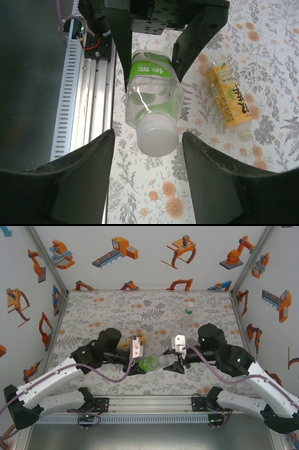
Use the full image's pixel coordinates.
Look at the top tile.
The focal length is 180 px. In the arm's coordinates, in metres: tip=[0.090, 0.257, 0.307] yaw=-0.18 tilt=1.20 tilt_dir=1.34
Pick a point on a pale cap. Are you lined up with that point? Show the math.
Pale cap: at (159, 140)
Spot straight below the gripper: (148, 134)
Error right in the image: about 0.008 m
Error up in the image: about -0.007 m
Image right, in the arm's axes = (cos(yaw), sin(yaw)) = (cos(-0.18), sin(-0.18)) = (0.984, -0.179)
Image up, in the arm's axes = (-sin(yaw), cos(yaw)) = (0.179, 0.984)
Move = error right * image right + error up * image up = 0.008 * (0.984, -0.179) + (-0.007) * (0.179, 0.984) = (0.007, -0.008) m
Goal = tip + move = (0.090, 0.257) + (0.007, -0.008) = (0.097, 0.249) m
Distance to move = sqrt(0.007^2 + (-0.008)^2) = 0.011 m
Lined up (within 0.02 m)? 0.011 < 0.02, so yes
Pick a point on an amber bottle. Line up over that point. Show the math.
Amber bottle: at (229, 95)
Spot straight below the gripper: (148, 134)
Error right in the image: about 0.224 m
Error up in the image: about 0.149 m
Image right, in the arm's axes = (cos(yaw), sin(yaw)) = (cos(-0.18), sin(-0.18)) = (0.984, -0.179)
Image up, in the arm's axes = (-sin(yaw), cos(yaw)) = (0.179, 0.984)
Move = error right * image right + error up * image up = 0.224 * (0.984, -0.179) + 0.149 * (0.179, 0.984) = (0.247, 0.107) m
Goal = tip + move = (0.090, 0.257) + (0.247, 0.107) = (0.337, 0.364) m
Distance to move = sqrt(0.247^2 + 0.107^2) = 0.269 m
Lined up already (within 0.02 m)? 0.269 >= 0.02, so no
